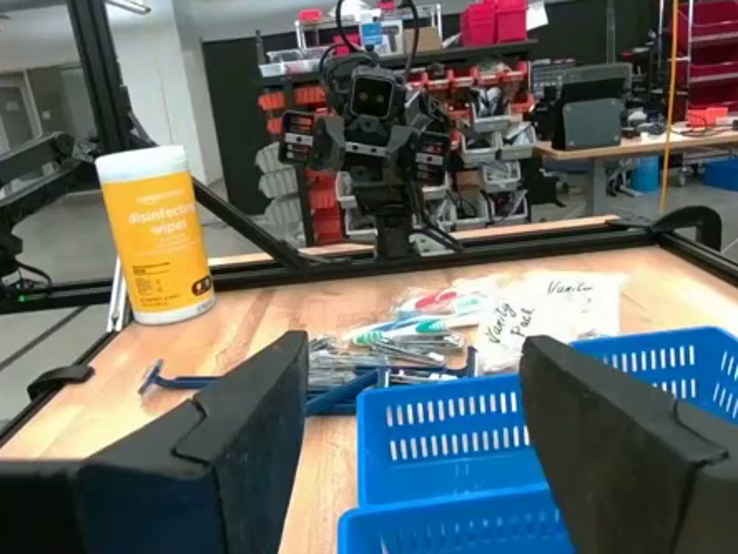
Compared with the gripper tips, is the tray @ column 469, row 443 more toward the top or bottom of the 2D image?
The tray @ column 469, row 443 is nearer the bottom of the 2D image than the gripper tips.

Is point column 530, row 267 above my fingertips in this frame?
Yes.

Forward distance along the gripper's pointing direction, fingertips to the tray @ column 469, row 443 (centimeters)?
Around 20.1 centimeters to go.

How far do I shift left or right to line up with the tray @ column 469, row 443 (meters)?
0.063 meters to the right.

